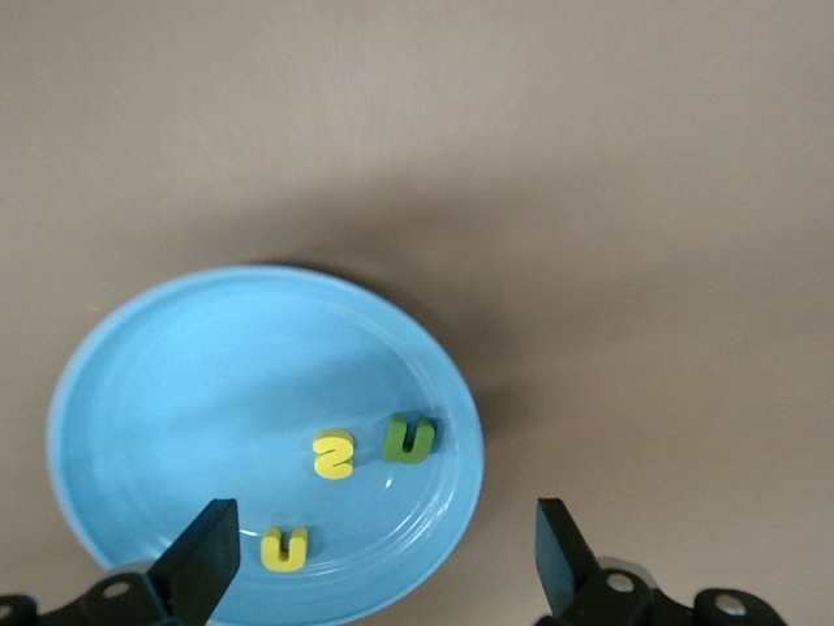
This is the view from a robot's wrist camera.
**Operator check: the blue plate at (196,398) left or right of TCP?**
Confirmed: left.

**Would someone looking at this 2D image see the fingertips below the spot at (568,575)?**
No.

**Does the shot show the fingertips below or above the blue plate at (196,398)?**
The fingertips appear below the blue plate at (196,398) in the shot.

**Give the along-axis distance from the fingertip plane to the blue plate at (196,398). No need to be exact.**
Around 3 inches to go.

